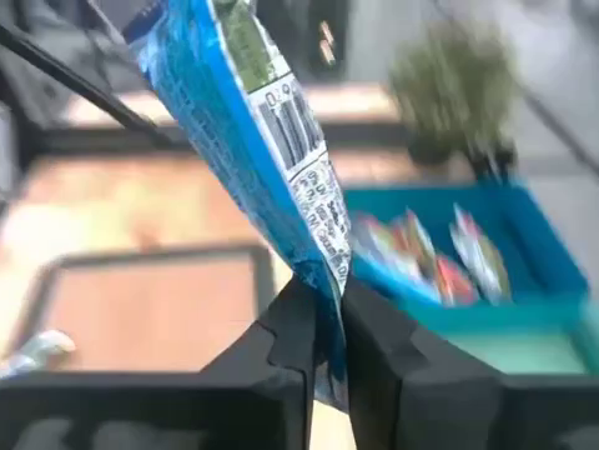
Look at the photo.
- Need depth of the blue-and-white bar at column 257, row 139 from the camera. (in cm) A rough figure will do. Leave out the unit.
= 8
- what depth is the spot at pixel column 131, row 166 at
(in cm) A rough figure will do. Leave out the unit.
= 65
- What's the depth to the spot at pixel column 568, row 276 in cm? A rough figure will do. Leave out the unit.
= 45
